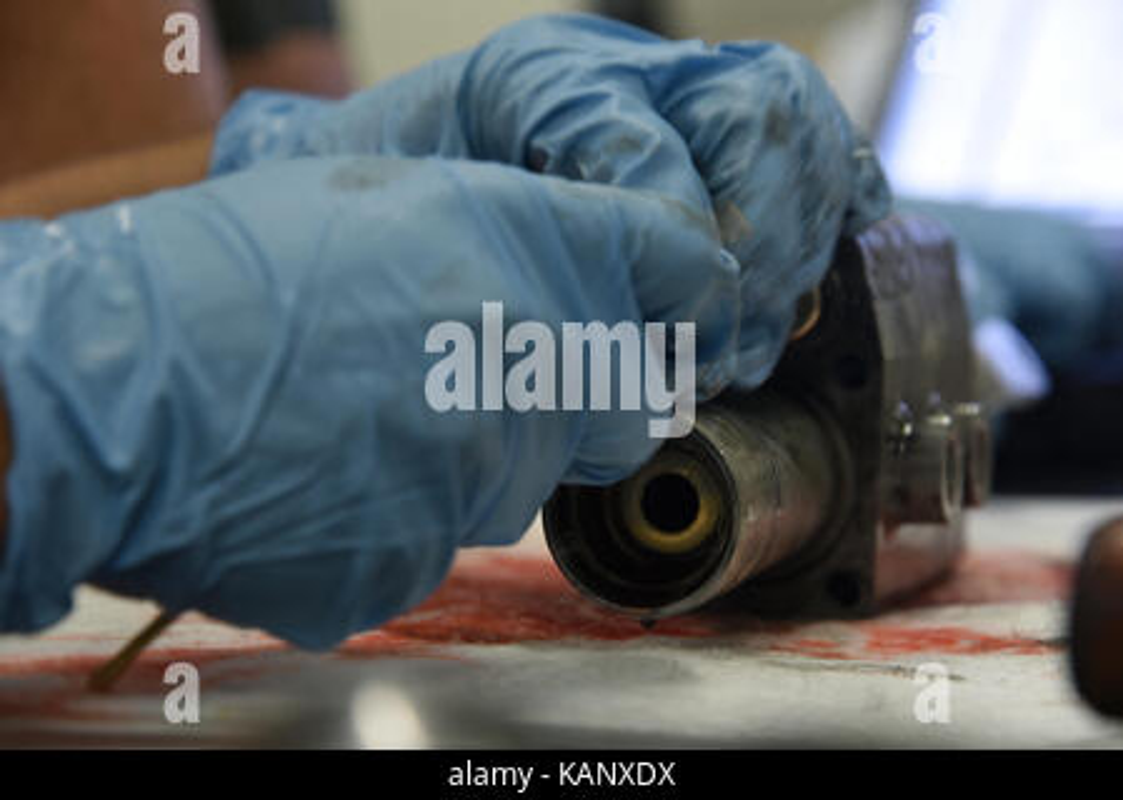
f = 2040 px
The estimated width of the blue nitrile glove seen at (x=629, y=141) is 4 inches.
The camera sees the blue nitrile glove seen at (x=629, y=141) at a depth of 20 inches.
